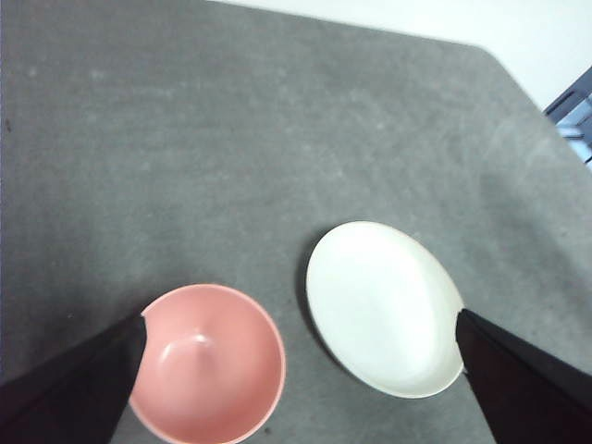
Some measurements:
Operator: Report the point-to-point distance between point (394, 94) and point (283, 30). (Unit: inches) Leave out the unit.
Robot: 8.9
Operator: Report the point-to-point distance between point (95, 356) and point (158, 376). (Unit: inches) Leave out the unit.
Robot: 10.4
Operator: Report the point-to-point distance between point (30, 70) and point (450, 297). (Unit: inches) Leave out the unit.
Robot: 21.3
